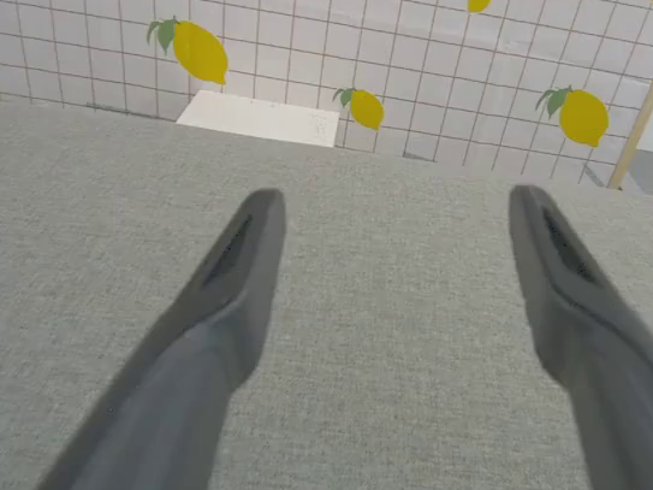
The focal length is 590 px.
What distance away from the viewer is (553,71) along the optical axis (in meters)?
0.841

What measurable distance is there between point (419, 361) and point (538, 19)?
0.704 meters

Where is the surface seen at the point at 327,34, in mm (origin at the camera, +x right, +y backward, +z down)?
(1, -844, -311)

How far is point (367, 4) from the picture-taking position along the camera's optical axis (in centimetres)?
80.9

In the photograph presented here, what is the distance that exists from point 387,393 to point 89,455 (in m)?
0.184

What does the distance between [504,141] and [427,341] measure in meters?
0.730

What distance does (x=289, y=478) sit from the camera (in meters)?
0.213

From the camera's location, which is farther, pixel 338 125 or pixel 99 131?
pixel 338 125

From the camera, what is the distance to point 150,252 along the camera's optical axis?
298mm

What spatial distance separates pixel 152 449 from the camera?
74mm

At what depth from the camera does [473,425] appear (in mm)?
235

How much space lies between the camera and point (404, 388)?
24.6 cm

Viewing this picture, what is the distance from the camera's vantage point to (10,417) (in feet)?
0.732

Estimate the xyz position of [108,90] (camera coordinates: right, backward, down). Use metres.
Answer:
(-0.347, -0.945, -0.247)

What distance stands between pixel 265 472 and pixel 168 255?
0.124m

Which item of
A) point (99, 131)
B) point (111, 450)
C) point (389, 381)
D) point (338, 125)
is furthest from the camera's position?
point (338, 125)

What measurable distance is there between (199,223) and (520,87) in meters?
0.689

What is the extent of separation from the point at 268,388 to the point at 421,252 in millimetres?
118

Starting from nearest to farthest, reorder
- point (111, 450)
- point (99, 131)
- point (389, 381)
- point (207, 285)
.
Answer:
1. point (111, 450)
2. point (207, 285)
3. point (389, 381)
4. point (99, 131)

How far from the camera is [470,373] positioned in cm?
25.5

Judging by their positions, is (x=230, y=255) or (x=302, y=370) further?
(x=302, y=370)

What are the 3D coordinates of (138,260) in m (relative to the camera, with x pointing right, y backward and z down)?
(-0.089, -0.293, 0.006)

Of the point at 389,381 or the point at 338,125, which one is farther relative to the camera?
the point at 338,125
